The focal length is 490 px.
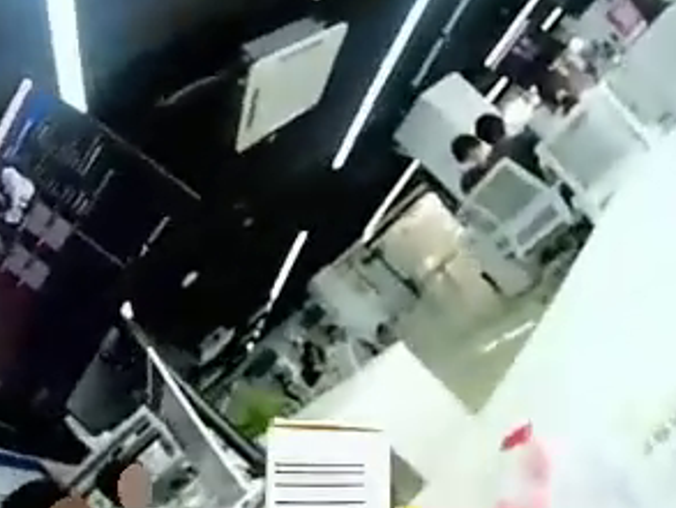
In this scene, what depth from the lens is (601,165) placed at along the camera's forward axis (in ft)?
5.926

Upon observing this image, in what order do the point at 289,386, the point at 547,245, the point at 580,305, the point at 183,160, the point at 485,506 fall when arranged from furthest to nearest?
the point at 289,386, the point at 183,160, the point at 547,245, the point at 580,305, the point at 485,506

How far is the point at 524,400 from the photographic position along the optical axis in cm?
53.3

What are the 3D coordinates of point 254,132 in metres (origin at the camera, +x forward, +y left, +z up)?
(3.589, 0.619, 0.922)

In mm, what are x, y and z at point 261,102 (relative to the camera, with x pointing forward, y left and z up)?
(3358, 535, 1088)

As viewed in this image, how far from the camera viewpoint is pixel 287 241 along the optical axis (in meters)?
5.317

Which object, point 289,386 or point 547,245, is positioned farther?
point 289,386

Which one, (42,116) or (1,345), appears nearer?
(42,116)

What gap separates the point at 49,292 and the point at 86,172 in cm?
23.0

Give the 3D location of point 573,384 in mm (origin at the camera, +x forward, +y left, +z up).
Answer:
(459, -248, -132)

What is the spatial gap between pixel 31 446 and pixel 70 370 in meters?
4.427

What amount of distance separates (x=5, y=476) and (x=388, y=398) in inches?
129.33

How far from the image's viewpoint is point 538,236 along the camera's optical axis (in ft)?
9.018

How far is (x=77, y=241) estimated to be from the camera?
71.2cm

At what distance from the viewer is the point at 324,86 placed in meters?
3.893

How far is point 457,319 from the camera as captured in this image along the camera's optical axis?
4.876 meters

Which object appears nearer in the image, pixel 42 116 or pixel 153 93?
pixel 42 116

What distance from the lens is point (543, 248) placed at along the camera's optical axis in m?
2.780

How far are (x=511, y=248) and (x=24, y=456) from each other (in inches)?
181.52

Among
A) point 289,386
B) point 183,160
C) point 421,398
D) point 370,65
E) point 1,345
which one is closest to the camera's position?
point 1,345

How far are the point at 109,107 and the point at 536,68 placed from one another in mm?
2863

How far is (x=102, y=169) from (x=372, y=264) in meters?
4.743

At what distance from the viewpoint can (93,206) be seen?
696 millimetres
